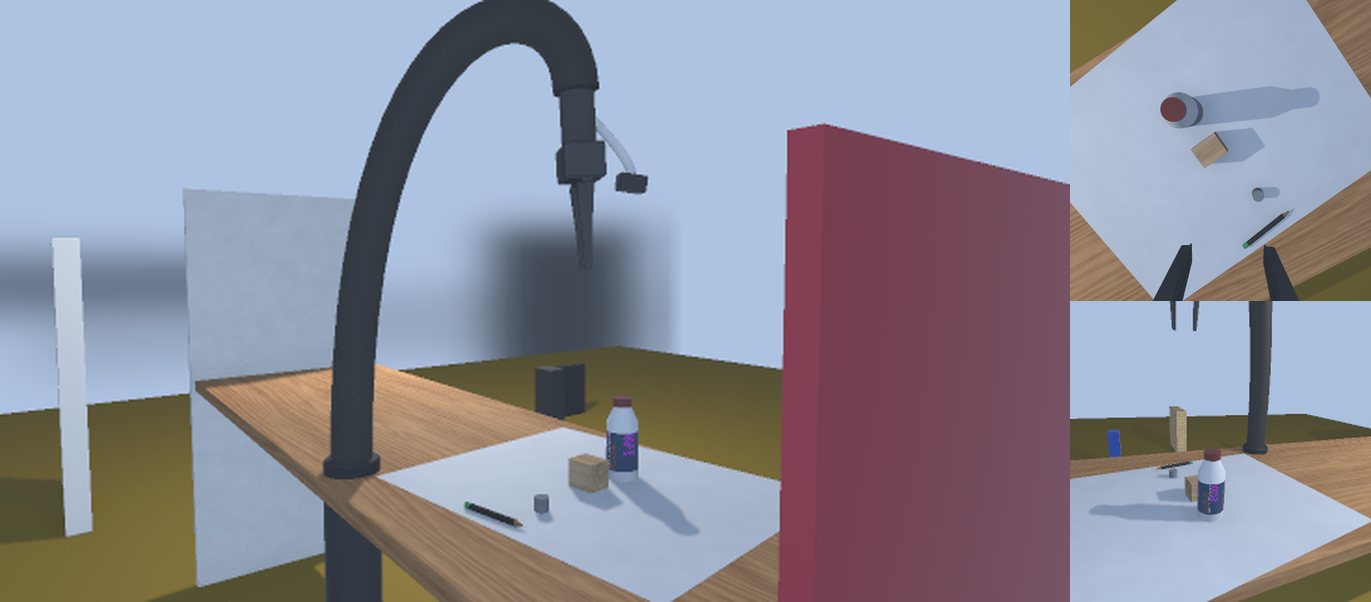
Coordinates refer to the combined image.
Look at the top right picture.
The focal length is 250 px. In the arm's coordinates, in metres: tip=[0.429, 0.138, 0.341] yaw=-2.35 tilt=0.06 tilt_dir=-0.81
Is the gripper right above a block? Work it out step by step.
Block: pixel (1209, 149)
Going straight down, the gripper lands at: (1229, 154)
Error right in the image ≈ -0.032 m
Error up in the image ≈ 0.012 m
Image right, in the arm's axes = (cos(yaw), sin(yaw)) = (cos(-2.35), sin(-2.35)) = (-0.703, -0.711)
Image up, in the arm's axes = (-sin(yaw), cos(yaw)) = (0.711, -0.703)
Move = error right × image right + error up × image up = -0.032 × (-0.703, -0.711) + 0.012 × (0.711, -0.703) = (0.031, 0.014) m
New position = tip + move = (0.429, 0.138) + (0.031, 0.014) = (0.460, 0.152) m
Length of the move = √(0.031² + 0.014²) = 0.034 m
Lined up (within 0.02 m)? 0.034 ≥ 0.02, so no
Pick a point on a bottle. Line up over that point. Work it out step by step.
Bottle: pixel (1180, 110)
Going straight down, the gripper lands at: (1229, 154)
Error right in the image ≈ -0.060 m
Error up in the image ≈ 0.070 m
Image right, in the arm's axes = (cos(yaw), sin(yaw)) = (cos(-2.35), sin(-2.35)) = (-0.703, -0.711)
Image up, in the arm's axes = (-sin(yaw), cos(yaw)) = (0.711, -0.703)
Move = error right × image right + error up × image up = -0.060 × (-0.703, -0.711) + 0.070 × (0.711, -0.703) = (0.092, -0.007) m
New position = tip + move = (0.429, 0.138) + (0.092, -0.007) = (0.521, 0.131) m
Length of the move = √(0.092² + (-0.007)²) = 0.092 m
Already lined up (within 0.02 m)? 0.092 ≥ 0.02, so no
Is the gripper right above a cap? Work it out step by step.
Cap: pixel (1258, 194)
Going straight down, the gripper lands at: (1229, 154)
Error right in the image ≈ 0.050 m
Error up in the image ≈ -0.067 m
Image right, in the arm's axes = (cos(yaw), sin(yaw)) = (cos(-2.35), sin(-2.35)) = (-0.703, -0.711)
Image up, in the arm's axes = (-sin(yaw), cos(yaw)) = (0.711, -0.703)
Move = error right × image right + error up × image up = 0.050 × (-0.703, -0.711) + (-0.067) × (0.711, -0.703) = (-0.083, 0.012) m
New position = tip + move = (0.429, 0.138) + (-0.083, 0.012) = (0.346, 0.150) m
Length of the move = √((-0.083)² + 0.012²) = 0.084 m
Lined up (within 0.02 m)? 0.084 ≥ 0.02, so no
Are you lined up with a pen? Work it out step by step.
Pen: pixel (1265, 229)
Going straight down, the gripper lands at: (1229, 154)
Error right in the image ≈ 0.068 m
Error up in the image ≈ -0.135 m
Image right, in the arm's axes = (cos(yaw), sin(yaw)) = (cos(-2.35), sin(-2.35)) = (-0.703, -0.711)
Image up, in the arm's axes = (-sin(yaw), cos(yaw)) = (0.711, -0.703)
Move = error right × image right + error up × image up = 0.068 × (-0.703, -0.711) + (-0.135) × (0.711, -0.703) = (-0.144, 0.047) m
New position = tip + move = (0.429, 0.138) + (-0.144, 0.047) = (0.285, 0.185) m
Length of the move = √((-0.144)² + 0.047²) = 0.151 m
Lined up (within 0.02 m)? 0.151 ≥ 0.02, so no
